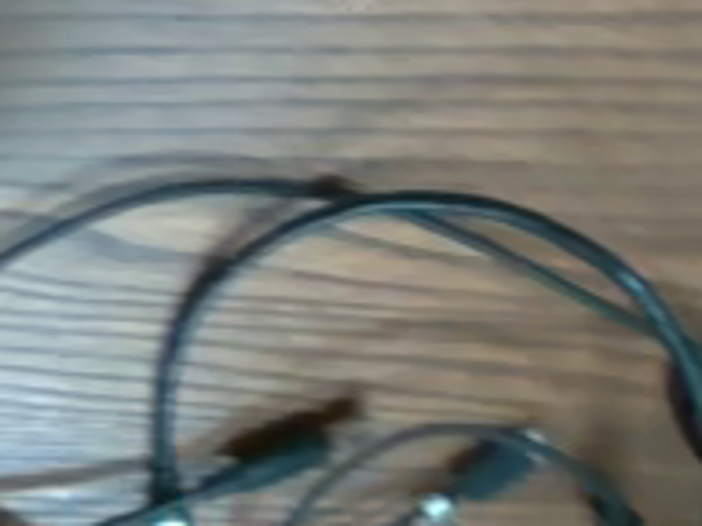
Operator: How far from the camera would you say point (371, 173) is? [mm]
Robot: 305 mm.
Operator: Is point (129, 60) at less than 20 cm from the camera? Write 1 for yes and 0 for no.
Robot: 0
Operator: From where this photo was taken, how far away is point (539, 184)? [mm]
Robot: 323 mm.
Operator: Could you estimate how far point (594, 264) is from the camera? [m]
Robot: 0.339 m.
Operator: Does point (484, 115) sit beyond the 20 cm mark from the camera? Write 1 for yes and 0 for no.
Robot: 1
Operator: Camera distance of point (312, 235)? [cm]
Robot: 30.7 cm.
